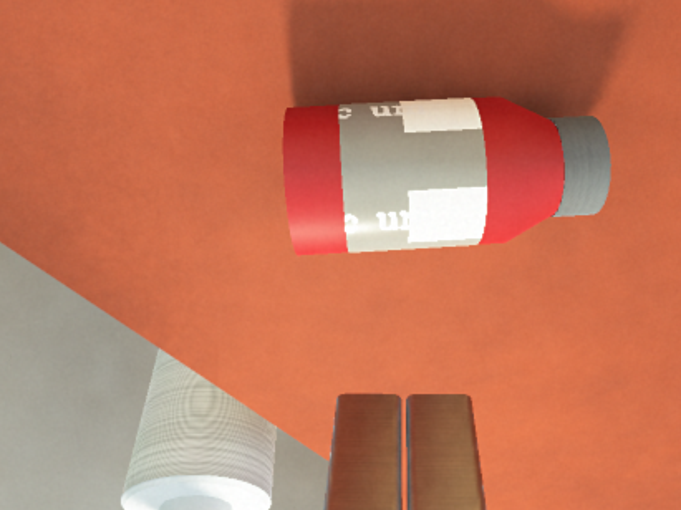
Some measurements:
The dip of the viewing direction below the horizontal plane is 42°.
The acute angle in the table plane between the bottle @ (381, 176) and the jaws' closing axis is 1°.
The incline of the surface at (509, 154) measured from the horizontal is 51°.
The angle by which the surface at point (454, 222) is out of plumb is 89°.
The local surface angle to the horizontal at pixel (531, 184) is 38°.
